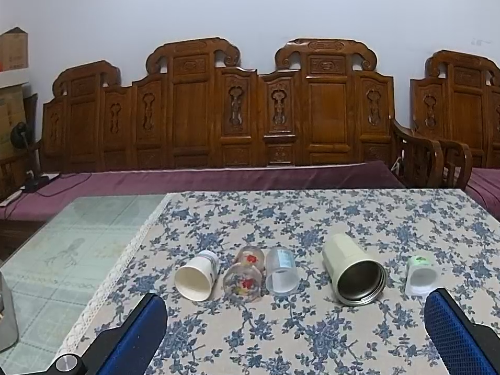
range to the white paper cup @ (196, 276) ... 524 millimetres
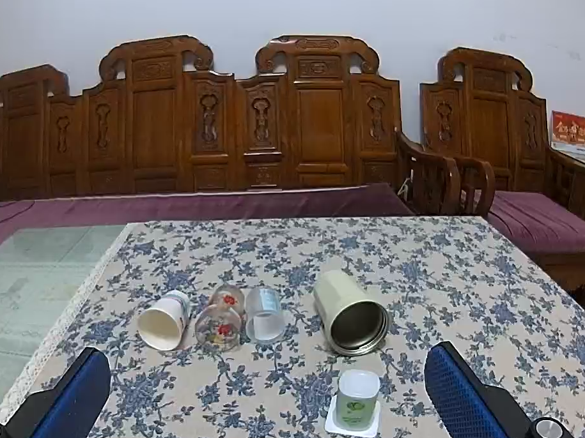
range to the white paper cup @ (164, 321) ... 549 millimetres
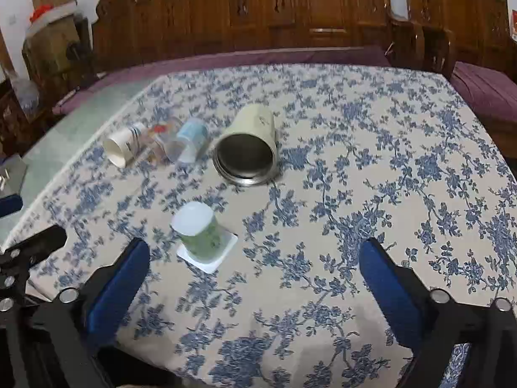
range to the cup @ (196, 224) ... 274 millimetres
